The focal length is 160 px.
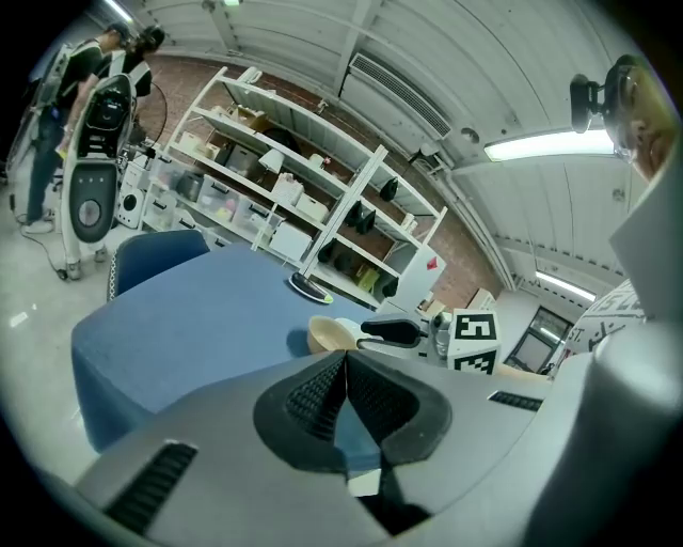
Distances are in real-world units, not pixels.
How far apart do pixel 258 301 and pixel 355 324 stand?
1.037ft

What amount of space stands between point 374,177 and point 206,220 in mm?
1855

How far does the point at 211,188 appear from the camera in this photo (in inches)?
43.30

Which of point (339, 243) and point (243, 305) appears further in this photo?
point (339, 243)

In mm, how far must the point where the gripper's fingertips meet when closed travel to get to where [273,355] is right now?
205

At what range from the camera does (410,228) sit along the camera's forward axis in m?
1.730

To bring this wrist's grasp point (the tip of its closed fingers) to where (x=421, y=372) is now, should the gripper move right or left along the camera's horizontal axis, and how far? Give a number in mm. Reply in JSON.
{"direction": "right", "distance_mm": 33}

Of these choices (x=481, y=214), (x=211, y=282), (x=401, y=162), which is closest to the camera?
(x=211, y=282)

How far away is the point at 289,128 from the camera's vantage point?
1.518 metres

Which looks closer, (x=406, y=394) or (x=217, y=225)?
(x=406, y=394)

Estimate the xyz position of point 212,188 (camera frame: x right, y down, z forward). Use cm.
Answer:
(-114.5, -73.5, 110.3)

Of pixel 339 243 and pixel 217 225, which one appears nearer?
pixel 217 225

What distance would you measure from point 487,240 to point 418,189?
1651mm

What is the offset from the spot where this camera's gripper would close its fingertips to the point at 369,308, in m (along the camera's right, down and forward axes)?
(0.345, 0.422, 1.931)

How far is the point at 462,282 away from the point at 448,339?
3.624 meters

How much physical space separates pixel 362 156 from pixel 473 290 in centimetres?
359.5

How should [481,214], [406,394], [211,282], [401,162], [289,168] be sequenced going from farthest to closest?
[481,214] → [401,162] → [289,168] → [211,282] → [406,394]

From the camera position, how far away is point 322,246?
1499 mm

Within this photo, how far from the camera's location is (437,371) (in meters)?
0.069

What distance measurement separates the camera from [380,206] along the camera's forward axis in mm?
2129

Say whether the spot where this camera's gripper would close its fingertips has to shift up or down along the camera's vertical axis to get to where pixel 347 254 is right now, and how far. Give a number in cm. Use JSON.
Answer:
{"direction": "up", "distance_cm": 21.5}

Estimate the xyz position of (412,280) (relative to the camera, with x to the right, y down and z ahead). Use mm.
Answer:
(854, 108, 1876)

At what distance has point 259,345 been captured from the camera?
245mm

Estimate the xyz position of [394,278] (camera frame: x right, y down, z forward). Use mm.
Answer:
(619, 80, 1876)

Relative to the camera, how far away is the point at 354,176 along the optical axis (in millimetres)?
1706

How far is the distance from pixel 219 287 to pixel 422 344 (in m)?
0.398

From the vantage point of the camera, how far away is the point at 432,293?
269.0 cm
